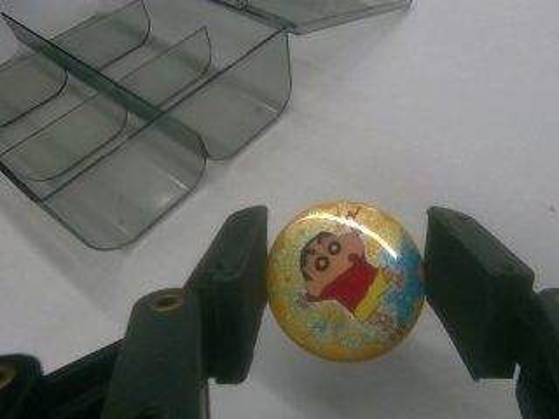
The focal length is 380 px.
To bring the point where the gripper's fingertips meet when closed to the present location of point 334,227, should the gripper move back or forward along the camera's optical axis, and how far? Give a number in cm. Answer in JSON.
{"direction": "back", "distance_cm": 2.3}

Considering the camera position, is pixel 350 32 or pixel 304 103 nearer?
pixel 304 103

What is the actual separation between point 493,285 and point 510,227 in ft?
0.344

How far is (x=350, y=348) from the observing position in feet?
0.277

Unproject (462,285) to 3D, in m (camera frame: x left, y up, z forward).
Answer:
(-0.038, -0.016, 0.075)

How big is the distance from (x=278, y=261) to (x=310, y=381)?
0.203ft

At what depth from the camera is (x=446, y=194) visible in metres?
0.165

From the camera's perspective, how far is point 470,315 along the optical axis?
72 mm

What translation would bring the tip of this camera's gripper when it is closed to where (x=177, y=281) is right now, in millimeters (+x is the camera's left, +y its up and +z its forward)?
(60, -23, 45)

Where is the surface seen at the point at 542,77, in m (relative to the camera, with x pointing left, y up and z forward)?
(-0.148, 0.075, 0.200)

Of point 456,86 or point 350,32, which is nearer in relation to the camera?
point 456,86

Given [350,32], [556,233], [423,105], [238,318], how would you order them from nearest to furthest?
[238,318] → [556,233] → [423,105] → [350,32]

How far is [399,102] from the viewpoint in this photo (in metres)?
0.201

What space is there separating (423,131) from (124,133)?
0.155 m

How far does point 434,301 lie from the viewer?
0.088 metres

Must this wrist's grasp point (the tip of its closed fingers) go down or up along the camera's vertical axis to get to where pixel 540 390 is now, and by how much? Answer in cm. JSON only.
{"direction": "down", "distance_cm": 2.4}

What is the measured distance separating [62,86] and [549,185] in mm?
268

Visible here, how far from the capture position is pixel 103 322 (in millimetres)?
151

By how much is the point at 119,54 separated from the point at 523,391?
271 millimetres

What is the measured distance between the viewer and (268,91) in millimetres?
184

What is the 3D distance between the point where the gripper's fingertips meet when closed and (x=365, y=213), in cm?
2.2

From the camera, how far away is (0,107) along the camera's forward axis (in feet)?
0.761

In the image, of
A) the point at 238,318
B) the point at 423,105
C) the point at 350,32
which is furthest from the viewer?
the point at 350,32

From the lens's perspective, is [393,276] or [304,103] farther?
[304,103]

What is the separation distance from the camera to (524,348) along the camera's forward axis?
6.5cm

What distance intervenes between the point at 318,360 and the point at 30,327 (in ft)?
0.366

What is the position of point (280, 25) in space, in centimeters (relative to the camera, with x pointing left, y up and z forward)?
(-0.1, 8.4, 17.4)
